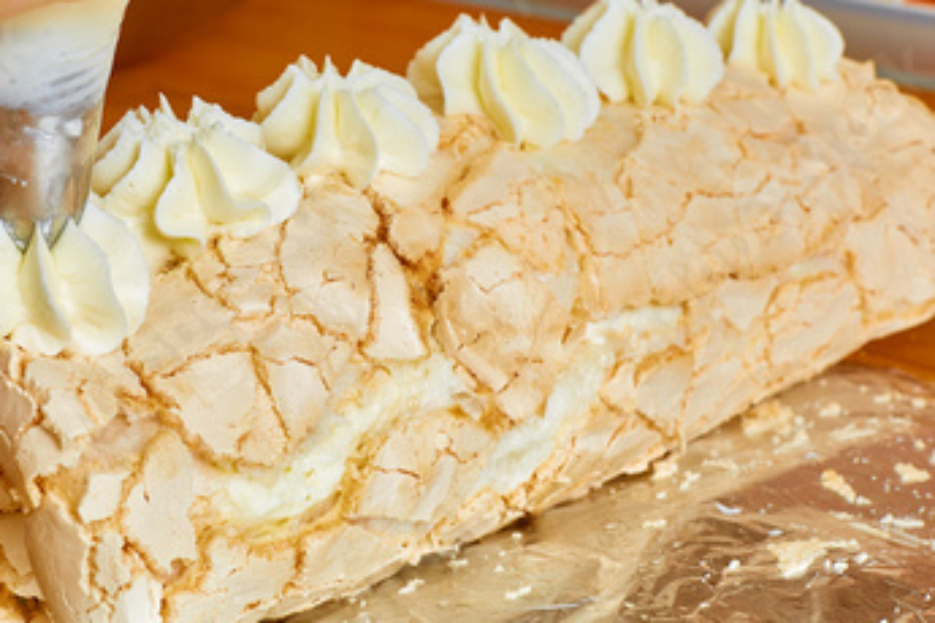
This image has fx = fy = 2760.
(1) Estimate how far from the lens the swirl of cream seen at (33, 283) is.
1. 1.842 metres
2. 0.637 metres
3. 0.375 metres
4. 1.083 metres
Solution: 2
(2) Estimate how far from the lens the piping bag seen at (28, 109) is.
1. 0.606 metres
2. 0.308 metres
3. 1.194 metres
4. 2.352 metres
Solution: 1
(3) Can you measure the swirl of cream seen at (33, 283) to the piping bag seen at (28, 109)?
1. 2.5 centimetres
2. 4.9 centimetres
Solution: 2
